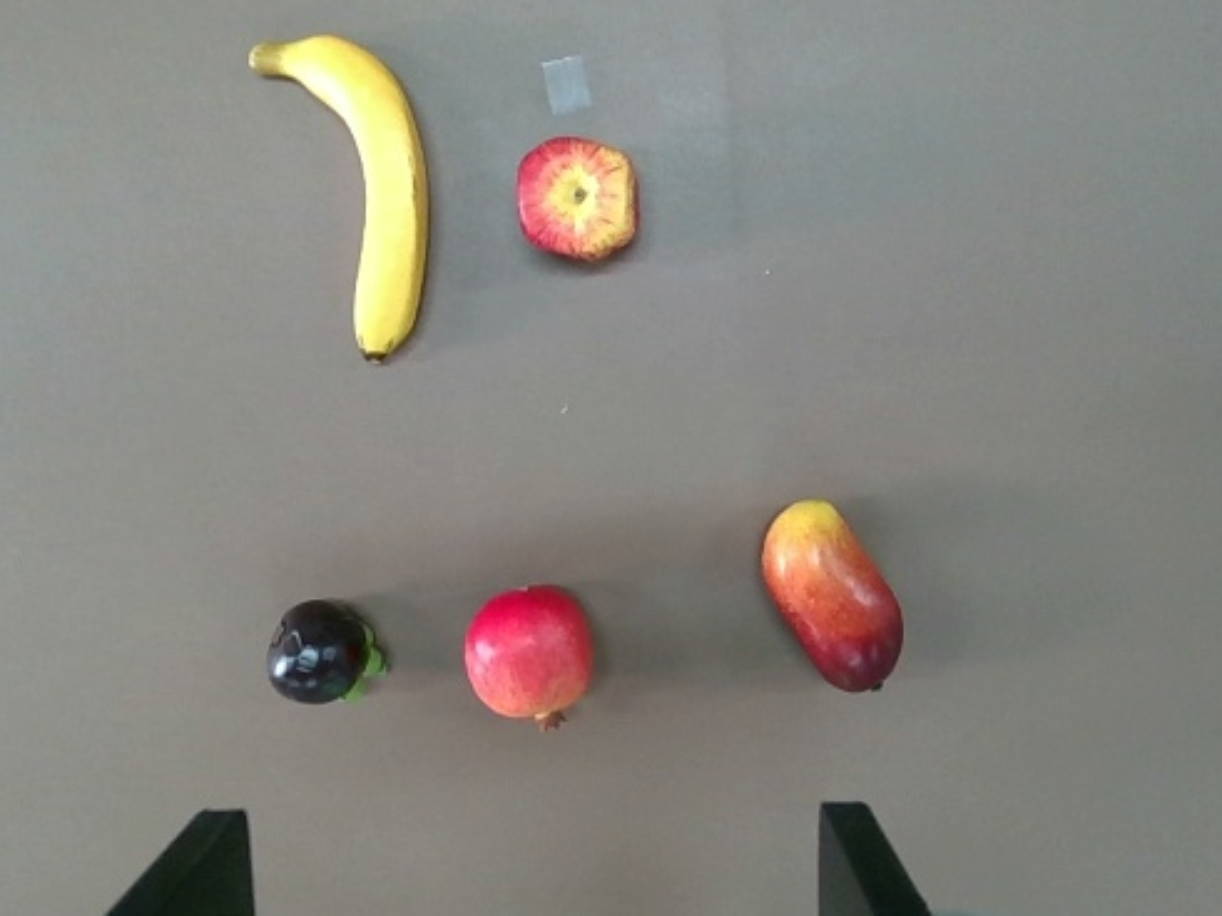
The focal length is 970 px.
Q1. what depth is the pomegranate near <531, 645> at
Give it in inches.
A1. around 21.9in

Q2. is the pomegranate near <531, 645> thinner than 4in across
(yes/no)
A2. yes

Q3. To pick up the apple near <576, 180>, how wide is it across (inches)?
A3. around 2.5in

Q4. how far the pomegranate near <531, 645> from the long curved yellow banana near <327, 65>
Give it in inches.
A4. around 13.7in

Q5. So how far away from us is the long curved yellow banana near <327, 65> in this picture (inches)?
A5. around 21.1in

